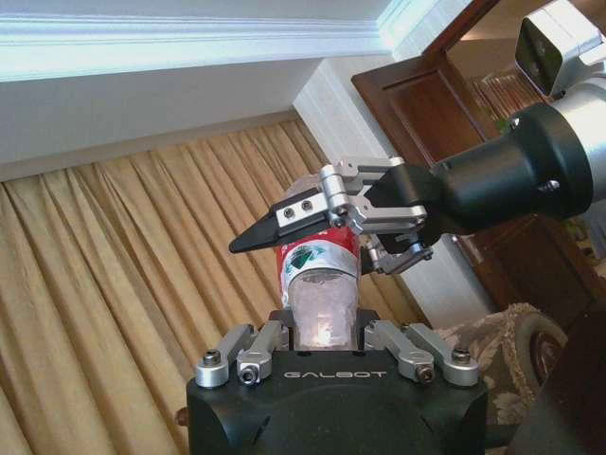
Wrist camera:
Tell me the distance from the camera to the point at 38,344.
Estimated at 1.70 m.
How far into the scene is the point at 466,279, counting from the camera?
Roughly 2.08 m from the viewpoint.
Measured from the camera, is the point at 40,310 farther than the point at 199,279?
no
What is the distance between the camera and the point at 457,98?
2.39 m from the camera.
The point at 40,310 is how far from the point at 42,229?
roughly 0.42 m
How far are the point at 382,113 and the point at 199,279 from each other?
It comes to 1.43 m.
